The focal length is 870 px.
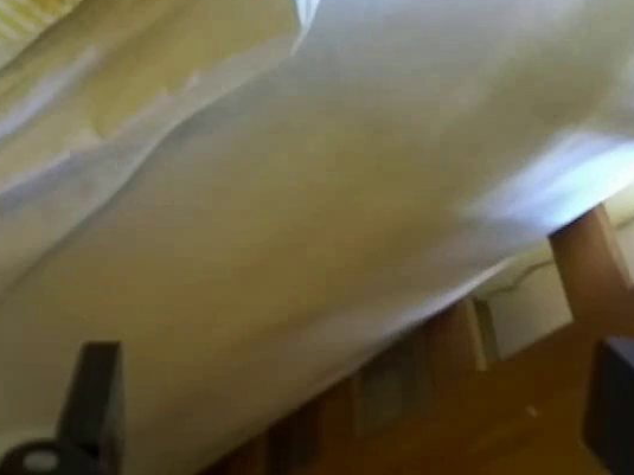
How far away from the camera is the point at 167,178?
47.0 cm

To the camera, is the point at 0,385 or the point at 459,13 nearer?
the point at 459,13

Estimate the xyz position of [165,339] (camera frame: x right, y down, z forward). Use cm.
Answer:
(-10.0, 6.8, 56.5)

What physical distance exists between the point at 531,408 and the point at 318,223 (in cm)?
15.5

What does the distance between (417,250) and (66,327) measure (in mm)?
228

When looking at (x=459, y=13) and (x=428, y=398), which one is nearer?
(x=459, y=13)

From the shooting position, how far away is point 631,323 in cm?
48.3

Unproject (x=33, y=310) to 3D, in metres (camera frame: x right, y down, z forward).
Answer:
(-0.182, 0.047, 0.539)

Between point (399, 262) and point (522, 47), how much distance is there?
15.4cm

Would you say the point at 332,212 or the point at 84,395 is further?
the point at 332,212

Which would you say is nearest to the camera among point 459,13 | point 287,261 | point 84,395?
point 84,395

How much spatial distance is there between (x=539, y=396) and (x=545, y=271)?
4.27 inches

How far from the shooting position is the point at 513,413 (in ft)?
1.636

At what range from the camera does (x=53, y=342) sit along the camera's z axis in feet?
1.837

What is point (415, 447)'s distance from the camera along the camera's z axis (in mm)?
530

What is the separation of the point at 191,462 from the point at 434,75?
0.376m

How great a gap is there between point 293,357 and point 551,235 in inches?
7.20

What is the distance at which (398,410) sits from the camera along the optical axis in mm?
576

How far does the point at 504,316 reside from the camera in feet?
1.879

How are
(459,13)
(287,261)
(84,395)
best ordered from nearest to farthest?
(84,395), (459,13), (287,261)

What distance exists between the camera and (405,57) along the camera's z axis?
1.435 ft

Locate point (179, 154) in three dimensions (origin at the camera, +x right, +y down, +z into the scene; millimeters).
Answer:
(-73, -44, 458)

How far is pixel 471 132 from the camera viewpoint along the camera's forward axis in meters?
0.474
